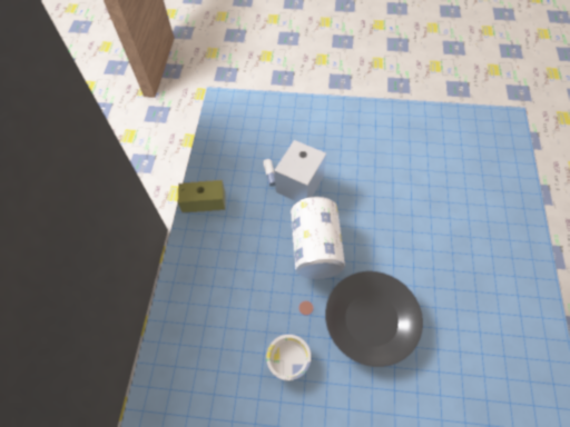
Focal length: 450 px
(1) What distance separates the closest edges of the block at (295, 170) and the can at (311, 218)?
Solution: 24 millimetres
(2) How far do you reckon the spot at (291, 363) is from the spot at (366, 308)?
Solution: 140 millimetres
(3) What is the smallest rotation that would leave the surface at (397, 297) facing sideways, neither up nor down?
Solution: 59 deg
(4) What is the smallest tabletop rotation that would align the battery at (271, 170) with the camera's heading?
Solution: 11 deg
